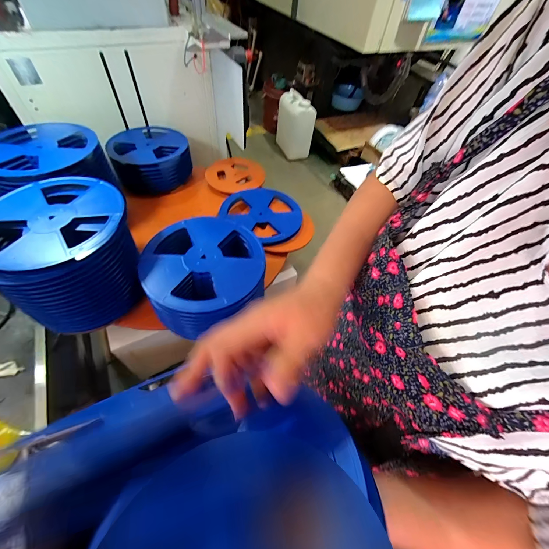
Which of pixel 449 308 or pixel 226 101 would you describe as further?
pixel 226 101

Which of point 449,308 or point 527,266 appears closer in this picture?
point 527,266

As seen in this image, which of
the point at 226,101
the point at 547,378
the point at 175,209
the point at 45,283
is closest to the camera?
the point at 547,378

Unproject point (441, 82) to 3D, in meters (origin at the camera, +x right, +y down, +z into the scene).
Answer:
(1.063, -1.225, 1.731)

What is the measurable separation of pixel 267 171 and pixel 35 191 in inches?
57.83

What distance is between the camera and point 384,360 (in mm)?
252

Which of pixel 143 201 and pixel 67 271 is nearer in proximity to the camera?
pixel 67 271

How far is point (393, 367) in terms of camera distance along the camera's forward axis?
0.796 ft

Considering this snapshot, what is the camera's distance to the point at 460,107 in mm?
235

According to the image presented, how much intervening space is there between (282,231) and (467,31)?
181.7 cm

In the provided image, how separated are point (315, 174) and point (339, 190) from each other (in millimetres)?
219

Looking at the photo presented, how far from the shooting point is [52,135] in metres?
0.857

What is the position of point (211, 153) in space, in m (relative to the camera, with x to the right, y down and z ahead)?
(-0.333, -0.641, 1.442)

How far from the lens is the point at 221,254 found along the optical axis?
730 mm

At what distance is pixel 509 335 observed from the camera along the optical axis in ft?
0.616

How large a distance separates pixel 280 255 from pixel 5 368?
2.805 feet

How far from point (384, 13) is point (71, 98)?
5.049ft

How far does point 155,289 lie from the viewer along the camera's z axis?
65.0 cm

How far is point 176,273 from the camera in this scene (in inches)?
26.72

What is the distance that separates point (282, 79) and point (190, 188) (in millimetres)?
1473

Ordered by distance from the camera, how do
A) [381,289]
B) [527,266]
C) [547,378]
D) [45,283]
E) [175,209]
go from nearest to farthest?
[547,378], [527,266], [381,289], [45,283], [175,209]

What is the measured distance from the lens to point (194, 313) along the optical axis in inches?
24.97

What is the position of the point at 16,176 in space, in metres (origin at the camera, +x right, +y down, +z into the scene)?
(-0.698, -0.264, 0.734)
